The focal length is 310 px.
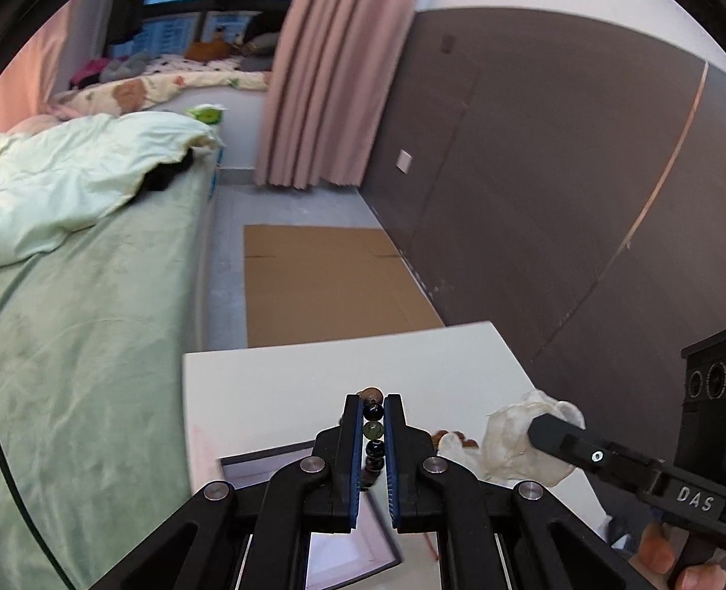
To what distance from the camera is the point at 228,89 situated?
48.33 inches

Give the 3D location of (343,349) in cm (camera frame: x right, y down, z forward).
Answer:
(-2.4, 6.6, 37.5)

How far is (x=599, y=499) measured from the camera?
49.2cm

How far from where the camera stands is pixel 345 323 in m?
1.038

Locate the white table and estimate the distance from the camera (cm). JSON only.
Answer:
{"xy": [419, 361], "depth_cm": 39.0}

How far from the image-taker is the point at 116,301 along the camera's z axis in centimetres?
33.0

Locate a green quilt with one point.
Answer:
(65, 254)

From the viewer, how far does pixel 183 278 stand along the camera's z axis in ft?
1.381

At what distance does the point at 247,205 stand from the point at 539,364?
145.3 cm

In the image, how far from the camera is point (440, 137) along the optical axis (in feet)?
3.691

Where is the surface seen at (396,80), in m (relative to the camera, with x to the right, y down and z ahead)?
(0.172, -1.171, 1.389)

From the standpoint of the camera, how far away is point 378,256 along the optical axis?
139.1 cm

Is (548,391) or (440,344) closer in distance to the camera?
(440,344)

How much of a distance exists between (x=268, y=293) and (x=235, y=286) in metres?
0.128

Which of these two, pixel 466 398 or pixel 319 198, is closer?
pixel 466 398

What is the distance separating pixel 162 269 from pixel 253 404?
0.272 meters

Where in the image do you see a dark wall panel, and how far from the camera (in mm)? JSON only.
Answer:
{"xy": [545, 173], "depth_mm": 712}

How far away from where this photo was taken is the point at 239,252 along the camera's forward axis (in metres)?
1.186

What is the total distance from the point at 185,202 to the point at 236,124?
1.125 metres

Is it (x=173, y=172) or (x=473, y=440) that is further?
(x=173, y=172)
